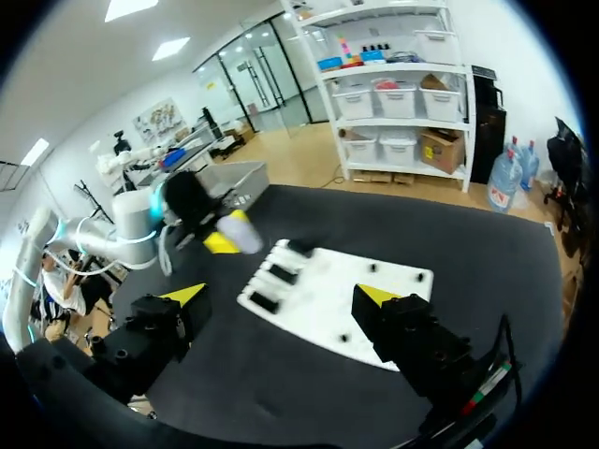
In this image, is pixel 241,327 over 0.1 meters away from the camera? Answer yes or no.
yes
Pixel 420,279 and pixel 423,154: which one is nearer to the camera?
pixel 420,279
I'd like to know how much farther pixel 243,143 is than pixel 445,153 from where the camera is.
2.813 meters
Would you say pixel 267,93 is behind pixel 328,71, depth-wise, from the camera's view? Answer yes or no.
yes
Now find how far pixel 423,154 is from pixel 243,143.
3.472 meters
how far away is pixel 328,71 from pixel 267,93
2.783 meters
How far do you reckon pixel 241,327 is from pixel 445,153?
1.625 meters
